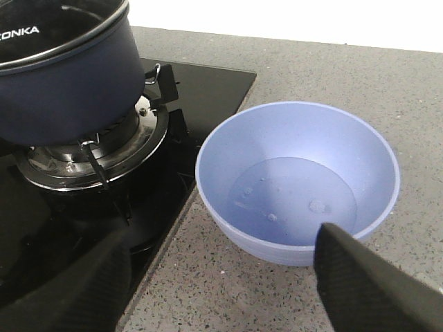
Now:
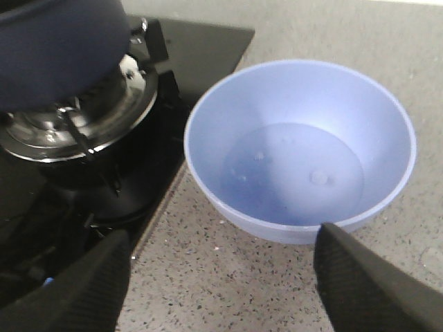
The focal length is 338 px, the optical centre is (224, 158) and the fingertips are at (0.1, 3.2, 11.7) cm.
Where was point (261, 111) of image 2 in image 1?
[263, 146]
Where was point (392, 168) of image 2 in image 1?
[380, 197]
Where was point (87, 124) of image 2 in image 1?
[104, 156]
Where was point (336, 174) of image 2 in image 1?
[332, 203]
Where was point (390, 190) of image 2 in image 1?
[378, 216]
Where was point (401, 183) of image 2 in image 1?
[387, 209]
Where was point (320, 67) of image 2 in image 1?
[315, 108]
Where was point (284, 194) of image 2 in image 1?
[286, 221]
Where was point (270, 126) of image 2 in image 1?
[272, 159]
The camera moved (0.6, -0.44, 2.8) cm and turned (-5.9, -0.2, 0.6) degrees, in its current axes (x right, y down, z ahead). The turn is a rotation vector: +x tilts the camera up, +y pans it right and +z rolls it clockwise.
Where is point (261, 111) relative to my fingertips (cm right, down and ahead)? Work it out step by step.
In image 1: (263, 146)
Lens distortion: small
Without the rotation = (263, 146) rotated by (5.9, 0.2, -0.6) degrees = (264, 110)
Parallax in x = 264 − 261 = 3 px, too small to triangulate
Estimated depth ≈ 29.4 cm
Right of the camera = (x − centre x) × depth ÷ focal length = (261 − 224) × 29.4 ÷ 338 = 3.2 cm
Down from the camera = (y − centre y) × depth ÷ focal length = (111 − 158) × 29.4 ÷ 338 = -4.1 cm
Offset = (right, down, depth) − fingertips = (3.2, -4.1, 29.4) − (0.1, 3.2, 11.7) = (3.1, -7.3, 17.7) cm
Would the fingertips close on that exact spot? no
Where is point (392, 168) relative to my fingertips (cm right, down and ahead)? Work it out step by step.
In image 1: (380, 197)
Lens distortion: small
Without the rotation = (380, 197) rotated by (5.9, 0.2, -0.6) degrees = (381, 160)
Parallax in x = 381 − 392 = -11 px
Pixels from centre = 381 − 224 = 157 px
Depth = (focal length × move right − pixels from centre × move ahead) ÷ parallax = (338 × 0.6 − 157 × 2.8) ÷ (-11) = (202.8 − 439.6) ÷ (-11) = -236.8 ÷ (-11) = 21.5 cm
Right of the camera = (x − centre x) × depth ÷ focal length = (392 − 224) × 21.5 ÷ 338 = 10.7 cm
Down from the camera = (y − centre y) × depth ÷ focal length = (168 − 158) × 21.5 ÷ 338 = 0.6 cm
Offset = (right, down, depth) − fingertips = (10.7, 0.6, 21.5) − (0.1, 3.2, 11.7) = (10.6, -2.6, 9.8) cm
Would the fingertips close on that exact spot? no
